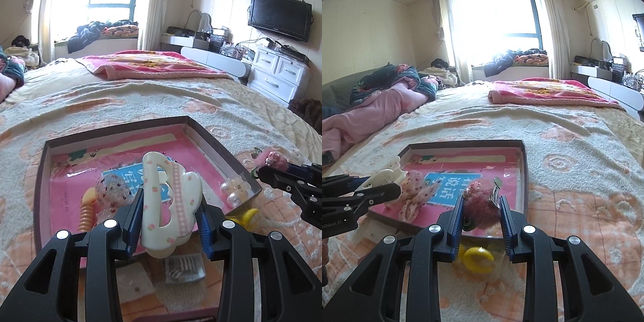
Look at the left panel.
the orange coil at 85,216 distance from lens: 17.8 cm
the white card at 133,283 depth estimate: 13.3 cm
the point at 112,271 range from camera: 5.3 cm
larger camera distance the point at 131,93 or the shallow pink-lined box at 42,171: The point at 131,93
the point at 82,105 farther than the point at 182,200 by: 31.5 cm
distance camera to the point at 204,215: 8.8 cm
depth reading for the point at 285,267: 4.1 cm
